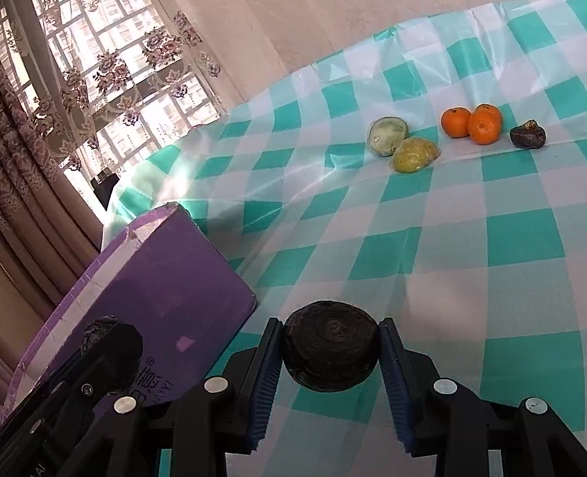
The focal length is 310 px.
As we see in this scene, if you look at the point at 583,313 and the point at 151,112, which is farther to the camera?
the point at 151,112

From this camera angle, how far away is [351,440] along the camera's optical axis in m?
0.140

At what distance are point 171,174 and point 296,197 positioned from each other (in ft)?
0.783

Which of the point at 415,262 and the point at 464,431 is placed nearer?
the point at 464,431

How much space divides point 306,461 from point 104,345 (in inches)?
4.85

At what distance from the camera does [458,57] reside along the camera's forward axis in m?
0.343

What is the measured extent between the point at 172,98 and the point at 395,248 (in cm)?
123.1

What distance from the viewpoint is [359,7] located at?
77.6cm

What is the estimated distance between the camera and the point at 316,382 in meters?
0.106

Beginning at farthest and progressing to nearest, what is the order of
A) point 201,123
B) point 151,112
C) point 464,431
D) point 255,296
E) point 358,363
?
point 201,123, point 151,112, point 255,296, point 358,363, point 464,431

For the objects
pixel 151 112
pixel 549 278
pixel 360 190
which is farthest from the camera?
pixel 151 112

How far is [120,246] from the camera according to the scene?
1.378ft

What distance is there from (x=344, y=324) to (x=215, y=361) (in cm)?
18.9

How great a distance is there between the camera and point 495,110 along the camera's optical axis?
0.294 meters

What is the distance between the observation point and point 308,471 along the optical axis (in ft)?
0.444

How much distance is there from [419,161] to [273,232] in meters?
0.209

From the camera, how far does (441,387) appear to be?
7.1cm

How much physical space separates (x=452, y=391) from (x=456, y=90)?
16.99 inches

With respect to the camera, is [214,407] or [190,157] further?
[190,157]

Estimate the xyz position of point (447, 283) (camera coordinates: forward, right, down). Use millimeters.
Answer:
(189, 104, 30)

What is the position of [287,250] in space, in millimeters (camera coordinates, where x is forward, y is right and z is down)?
(351, -7, 13)

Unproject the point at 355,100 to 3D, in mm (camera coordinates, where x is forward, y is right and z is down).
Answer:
(458, 95, -225)

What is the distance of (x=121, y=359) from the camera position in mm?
117
